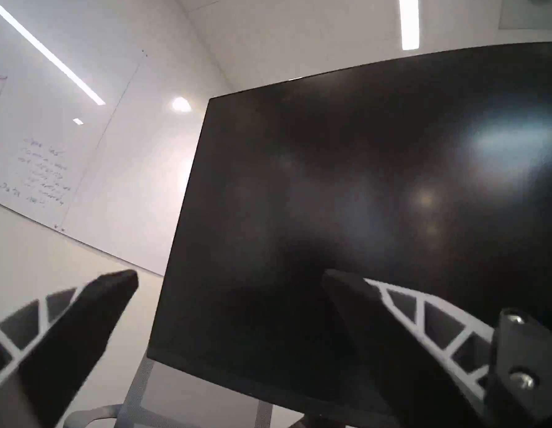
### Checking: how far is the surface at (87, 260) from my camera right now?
about 1.43m

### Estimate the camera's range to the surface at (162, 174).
about 1.94m

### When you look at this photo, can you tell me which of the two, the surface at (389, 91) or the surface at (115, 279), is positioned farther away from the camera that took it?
the surface at (389, 91)

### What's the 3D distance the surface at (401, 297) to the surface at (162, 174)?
about 2.04m

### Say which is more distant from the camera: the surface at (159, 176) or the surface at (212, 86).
the surface at (212, 86)

